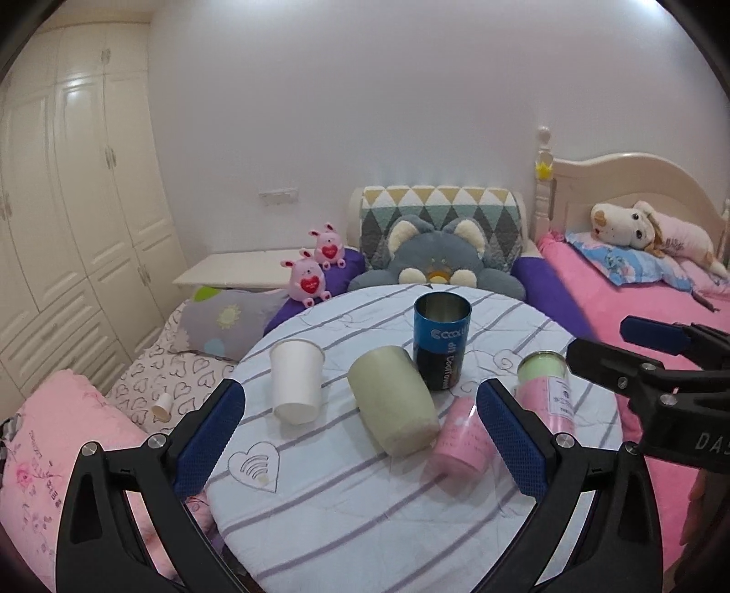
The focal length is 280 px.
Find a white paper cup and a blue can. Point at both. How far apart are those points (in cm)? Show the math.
White paper cup: at (295, 381), depth ≈ 30.3 cm
Blue can: at (440, 347), depth ≈ 29.6 cm
Offset across the image ≈ 16.6 cm
Depth offset = 30.3 - 29.6 = 0.7 cm
Straight-line distance = √(offset across the image² + depth offset²) = √(16.6² + 0.7²) = 16.6 cm
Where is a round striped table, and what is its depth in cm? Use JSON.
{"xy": [347, 502], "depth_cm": 22.0}
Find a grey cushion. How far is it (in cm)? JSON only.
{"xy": [438, 265], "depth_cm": 95.4}
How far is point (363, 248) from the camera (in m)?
1.156
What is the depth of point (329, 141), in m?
1.166
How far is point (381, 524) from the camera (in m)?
0.197
